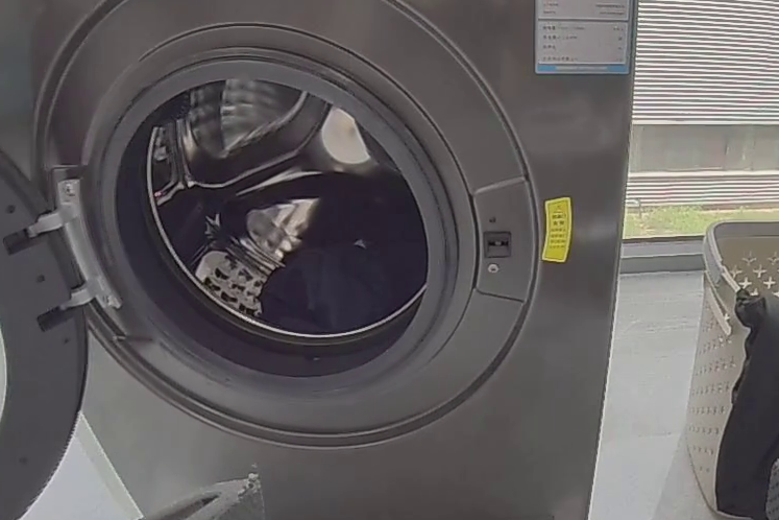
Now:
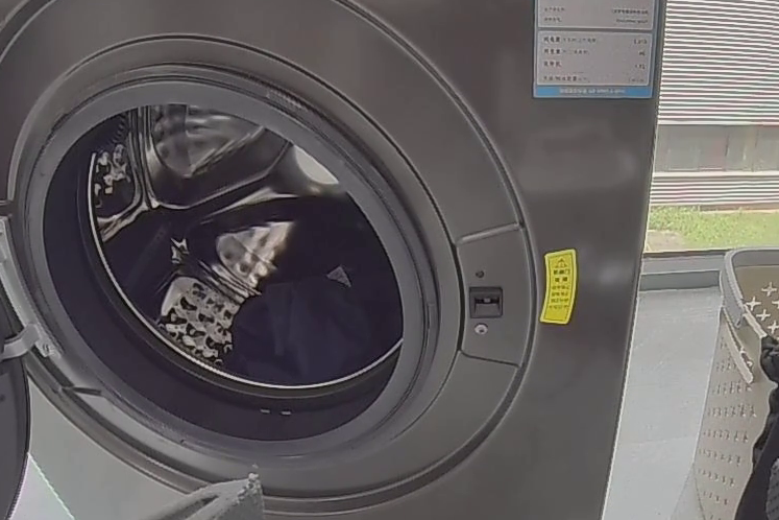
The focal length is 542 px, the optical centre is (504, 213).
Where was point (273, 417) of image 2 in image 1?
[308, 360]
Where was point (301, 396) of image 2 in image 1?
[331, 343]
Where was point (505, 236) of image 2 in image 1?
[513, 187]
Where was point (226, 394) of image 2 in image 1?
[265, 342]
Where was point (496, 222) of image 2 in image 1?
[506, 175]
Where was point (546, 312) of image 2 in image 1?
[547, 252]
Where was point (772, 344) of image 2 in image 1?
[745, 295]
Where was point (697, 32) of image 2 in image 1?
[690, 33]
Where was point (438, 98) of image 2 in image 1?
[460, 74]
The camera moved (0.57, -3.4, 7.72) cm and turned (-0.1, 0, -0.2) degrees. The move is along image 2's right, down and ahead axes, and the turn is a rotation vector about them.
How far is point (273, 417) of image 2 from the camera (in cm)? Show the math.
Same point in image 1: (308, 360)
Lens distortion: too large to triangulate
Estimated depth ≈ 44.1 cm
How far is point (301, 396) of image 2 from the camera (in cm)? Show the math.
Same point in image 1: (331, 343)
Lens distortion: too large to triangulate
Estimated depth ≈ 46.4 cm
